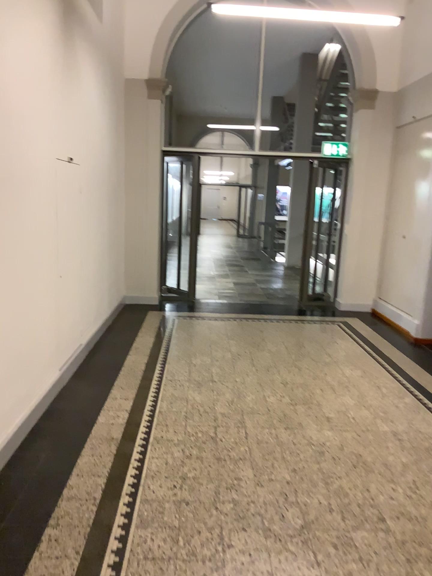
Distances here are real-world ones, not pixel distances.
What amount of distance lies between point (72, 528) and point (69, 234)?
2229mm

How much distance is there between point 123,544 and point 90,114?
11.4 ft

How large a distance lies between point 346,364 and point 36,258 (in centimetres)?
299

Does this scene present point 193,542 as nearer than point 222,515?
Yes

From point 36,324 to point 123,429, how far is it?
2.90ft

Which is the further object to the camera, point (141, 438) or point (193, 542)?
point (141, 438)

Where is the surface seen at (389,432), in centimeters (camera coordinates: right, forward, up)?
(118, 325, -102)

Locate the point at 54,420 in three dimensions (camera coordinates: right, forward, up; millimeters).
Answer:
(-1061, 3148, -915)

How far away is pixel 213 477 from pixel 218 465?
12 centimetres

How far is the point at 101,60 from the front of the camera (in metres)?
4.75

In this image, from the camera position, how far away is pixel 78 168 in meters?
3.93

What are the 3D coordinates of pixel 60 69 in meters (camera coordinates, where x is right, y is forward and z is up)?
(-1.07, 3.33, 1.48)

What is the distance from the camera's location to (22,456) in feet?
8.89

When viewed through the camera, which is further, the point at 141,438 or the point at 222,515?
the point at 141,438

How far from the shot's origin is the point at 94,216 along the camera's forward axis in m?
4.64

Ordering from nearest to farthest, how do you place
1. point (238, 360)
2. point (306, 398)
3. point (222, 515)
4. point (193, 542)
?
point (193, 542) < point (222, 515) < point (306, 398) < point (238, 360)

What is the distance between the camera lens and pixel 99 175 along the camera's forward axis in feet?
15.7

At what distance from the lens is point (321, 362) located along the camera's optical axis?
4598 millimetres

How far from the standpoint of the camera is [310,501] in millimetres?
2463

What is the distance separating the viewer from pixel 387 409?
361 cm

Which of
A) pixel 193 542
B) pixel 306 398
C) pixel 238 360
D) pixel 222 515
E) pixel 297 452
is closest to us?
pixel 193 542

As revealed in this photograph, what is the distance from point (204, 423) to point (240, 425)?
25 centimetres

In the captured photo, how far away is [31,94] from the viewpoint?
277cm
